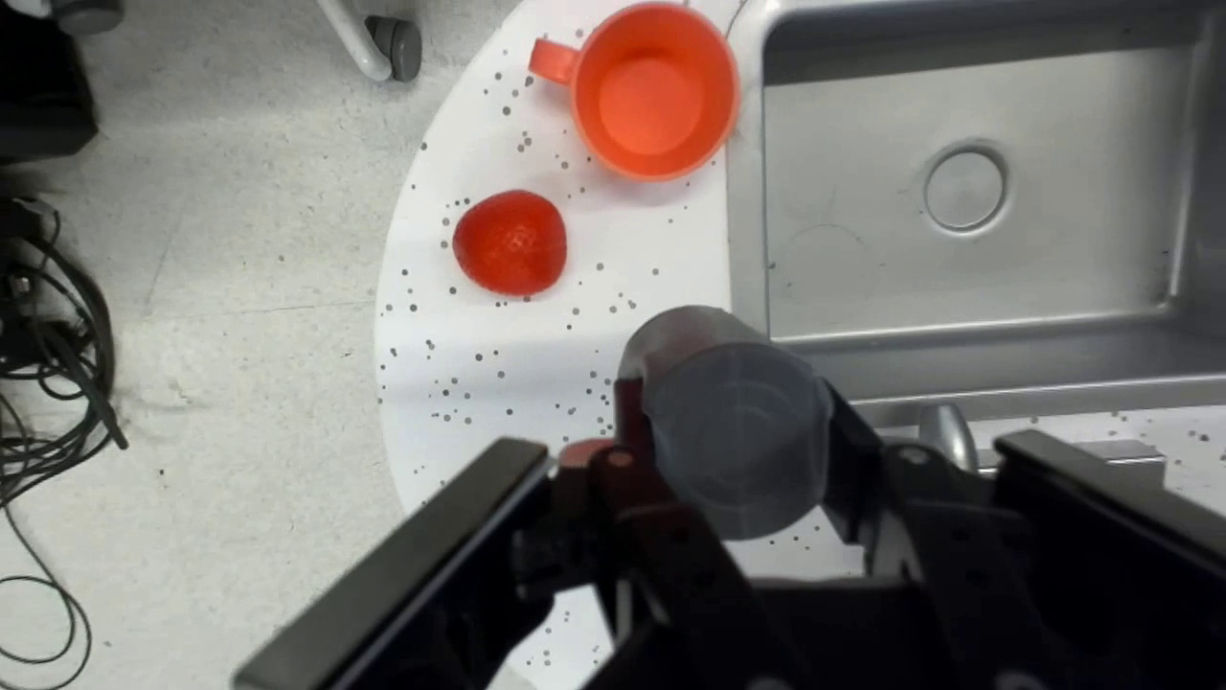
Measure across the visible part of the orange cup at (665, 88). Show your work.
True size ≈ 5.8 cm
Edges: (574, 118), (735, 65)
Size in the image = √((735 − 574)² + (118 − 65)²) = 169 px
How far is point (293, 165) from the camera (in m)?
0.849
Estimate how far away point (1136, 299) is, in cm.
35.5
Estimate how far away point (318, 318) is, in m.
0.895
